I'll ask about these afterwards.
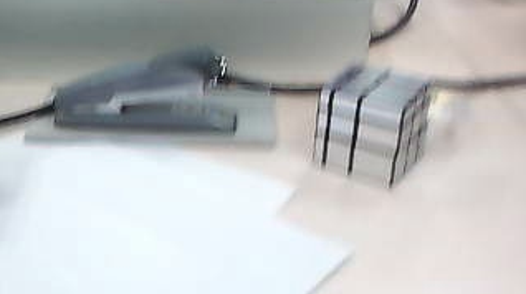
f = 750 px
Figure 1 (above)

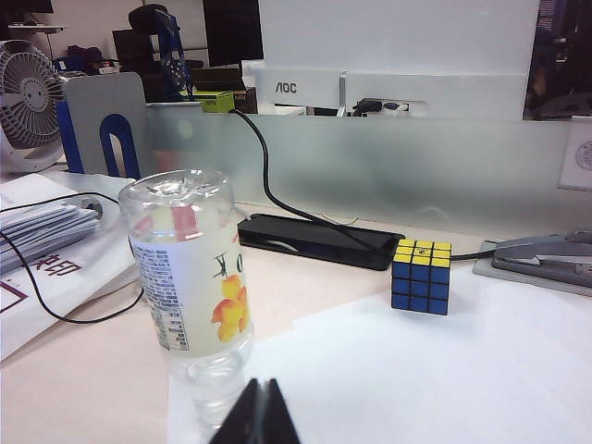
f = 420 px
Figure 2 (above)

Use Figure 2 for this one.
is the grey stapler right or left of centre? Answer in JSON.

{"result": "right"}

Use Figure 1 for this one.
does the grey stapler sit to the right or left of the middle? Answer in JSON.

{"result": "left"}

